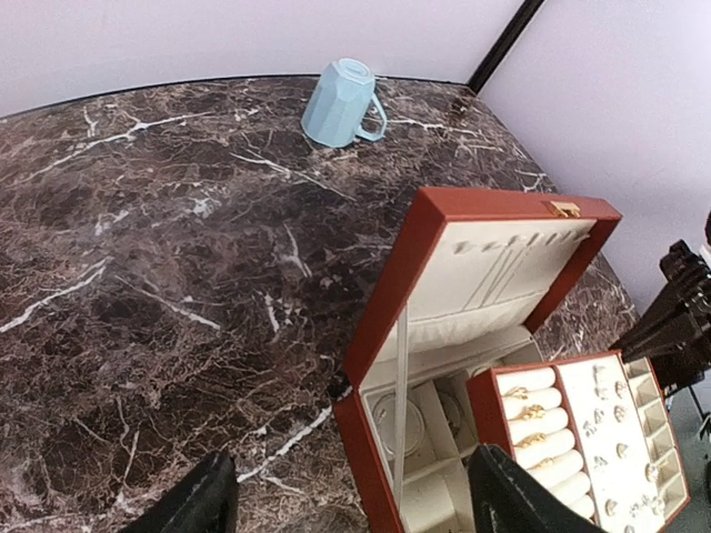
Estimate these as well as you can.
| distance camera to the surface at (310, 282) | 39.9 centimeters. |
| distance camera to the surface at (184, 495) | 6.6 centimeters. |
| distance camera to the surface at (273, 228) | 41.7 centimeters. |
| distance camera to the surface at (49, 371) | 25.4 centimeters. |
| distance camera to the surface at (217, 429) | 29.0 centimeters. |
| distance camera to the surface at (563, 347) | 48.8 centimeters. |
